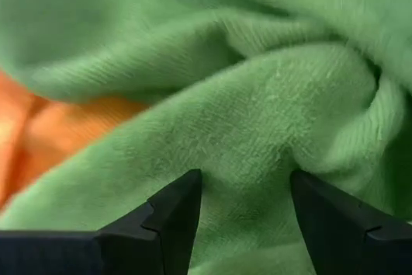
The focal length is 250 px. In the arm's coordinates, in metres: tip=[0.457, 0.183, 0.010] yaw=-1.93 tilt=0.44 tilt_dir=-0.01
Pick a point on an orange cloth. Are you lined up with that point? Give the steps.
Orange cloth: pixel (8, 152)
Spot straight below the gripper: (249, 182)
Error right in the picture ~ -0.111 m
Error up in the picture ~ 0.013 m
Picture right, in the arm's axes = (cos(yaw), sin(yaw)) = (cos(-1.93), sin(-1.93)) = (-0.352, -0.936)
Picture up, in the arm's axes = (-sin(yaw), cos(yaw)) = (0.936, -0.352)
Move = error right * picture right + error up * picture up = -0.111 * (-0.352, -0.936) + 0.013 * (0.936, -0.352) = (0.051, 0.099) m
Target = tip + move = (0.457, 0.183) + (0.051, 0.099) = (0.508, 0.282) m
Distance to move = sqrt(0.051**2 + 0.099**2) = 0.111 m
Lined up (within 0.02 m)? 0.111 >= 0.02, so no
